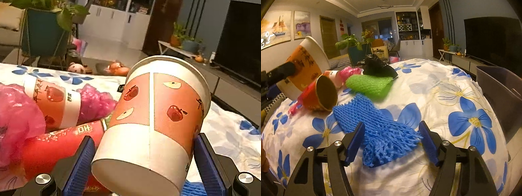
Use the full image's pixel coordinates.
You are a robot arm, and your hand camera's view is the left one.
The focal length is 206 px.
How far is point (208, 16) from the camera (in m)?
2.827
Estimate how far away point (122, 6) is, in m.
4.919
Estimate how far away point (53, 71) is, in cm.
49.8
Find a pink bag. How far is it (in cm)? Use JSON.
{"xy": [5, 123], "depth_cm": 15.2}
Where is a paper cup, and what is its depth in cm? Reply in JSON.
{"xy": [152, 123], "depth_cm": 10.2}
